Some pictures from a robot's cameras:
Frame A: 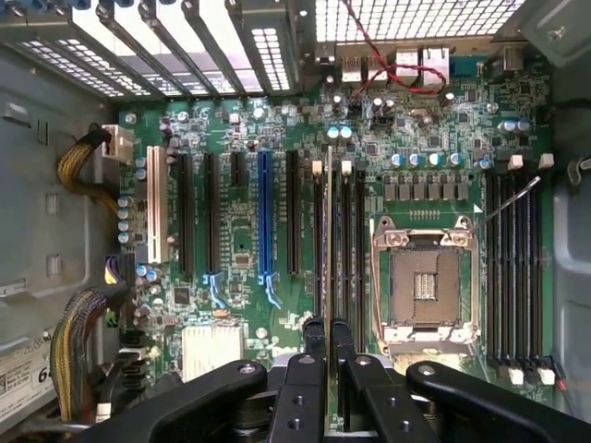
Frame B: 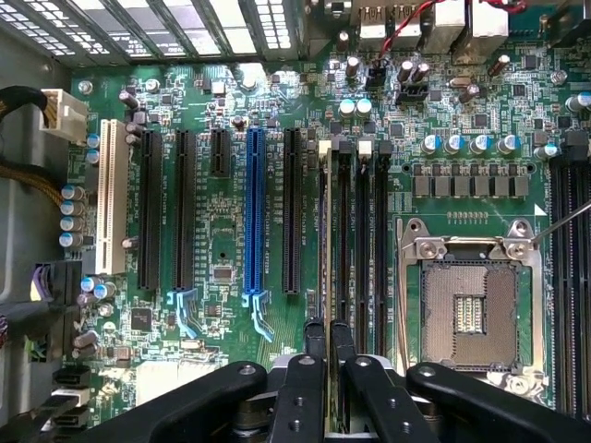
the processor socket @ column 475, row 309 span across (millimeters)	48
